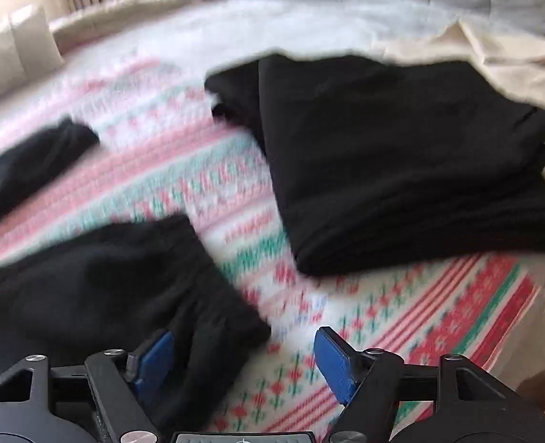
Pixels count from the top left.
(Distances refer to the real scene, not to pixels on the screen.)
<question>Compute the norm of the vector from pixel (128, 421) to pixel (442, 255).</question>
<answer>I get 21.2 centimeters.</answer>
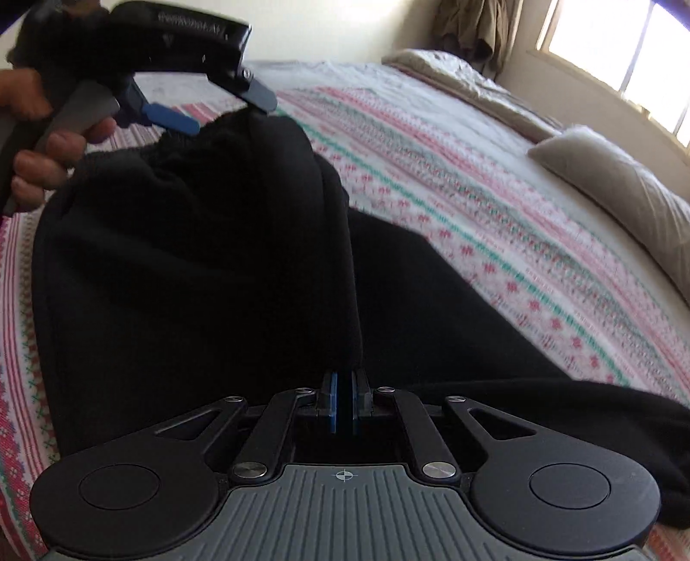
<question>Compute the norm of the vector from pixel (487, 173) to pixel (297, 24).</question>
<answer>I get 137.6 centimeters.</answer>
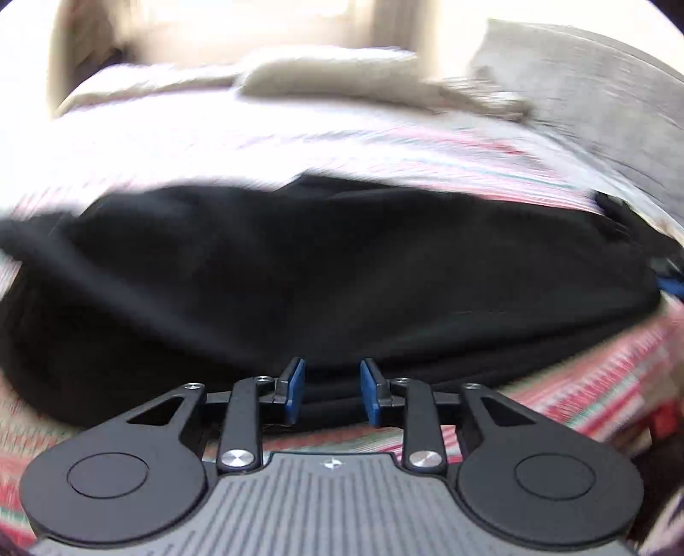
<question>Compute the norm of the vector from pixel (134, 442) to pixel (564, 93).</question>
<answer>I get 147.2 centimeters.</answer>
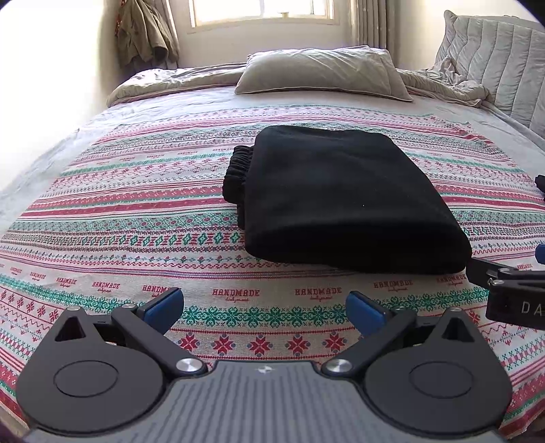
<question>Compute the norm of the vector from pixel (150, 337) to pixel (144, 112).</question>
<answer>I get 78.9 centimeters.</answer>
